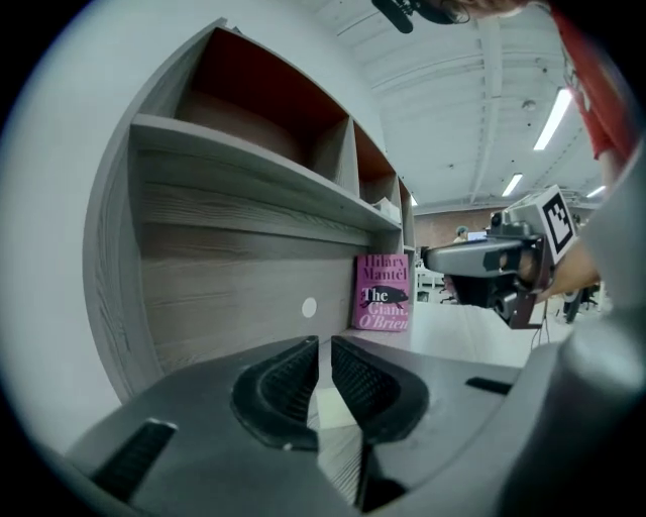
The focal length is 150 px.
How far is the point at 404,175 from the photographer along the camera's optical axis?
3.10 m

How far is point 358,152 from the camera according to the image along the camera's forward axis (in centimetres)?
39.5

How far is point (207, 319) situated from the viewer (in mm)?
194

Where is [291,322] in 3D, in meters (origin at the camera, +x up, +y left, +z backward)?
(-0.143, 0.074, -0.317)

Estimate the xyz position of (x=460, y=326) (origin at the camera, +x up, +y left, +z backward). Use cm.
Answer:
(-24.1, -47.8, -40.2)

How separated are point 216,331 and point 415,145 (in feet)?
11.17

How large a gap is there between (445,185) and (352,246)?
178.99 inches

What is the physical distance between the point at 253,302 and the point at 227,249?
10.4 cm

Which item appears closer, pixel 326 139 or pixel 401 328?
pixel 326 139

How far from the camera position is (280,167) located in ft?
0.49

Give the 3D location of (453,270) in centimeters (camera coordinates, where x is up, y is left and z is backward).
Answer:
(-1.1, -11.9, -11.6)

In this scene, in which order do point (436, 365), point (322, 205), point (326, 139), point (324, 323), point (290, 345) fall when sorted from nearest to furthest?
point (436, 365) → point (290, 345) → point (322, 205) → point (326, 139) → point (324, 323)

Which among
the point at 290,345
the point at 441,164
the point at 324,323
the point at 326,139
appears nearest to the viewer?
the point at 290,345

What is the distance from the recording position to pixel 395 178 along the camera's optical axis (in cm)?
49.8

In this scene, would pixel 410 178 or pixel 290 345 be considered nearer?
pixel 290 345

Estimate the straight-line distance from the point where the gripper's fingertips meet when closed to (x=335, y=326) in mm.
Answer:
357

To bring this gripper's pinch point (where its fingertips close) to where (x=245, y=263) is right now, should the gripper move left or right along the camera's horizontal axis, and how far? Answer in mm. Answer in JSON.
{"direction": "left", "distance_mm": 146}

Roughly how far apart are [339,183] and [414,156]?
3.29 metres

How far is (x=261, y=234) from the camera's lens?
0.885 feet

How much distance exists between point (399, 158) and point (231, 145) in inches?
136.67

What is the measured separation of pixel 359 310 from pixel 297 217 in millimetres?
347

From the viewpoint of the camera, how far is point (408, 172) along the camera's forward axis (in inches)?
116.37

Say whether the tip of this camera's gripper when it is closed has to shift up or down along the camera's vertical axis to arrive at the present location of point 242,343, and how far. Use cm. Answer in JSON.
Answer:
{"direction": "down", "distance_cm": 10.1}

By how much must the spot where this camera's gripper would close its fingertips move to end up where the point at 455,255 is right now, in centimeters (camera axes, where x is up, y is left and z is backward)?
(5.5, -11.1, -0.3)

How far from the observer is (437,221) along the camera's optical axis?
426.1 centimetres

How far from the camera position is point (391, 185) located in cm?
50.9

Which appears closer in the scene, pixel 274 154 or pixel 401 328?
pixel 274 154
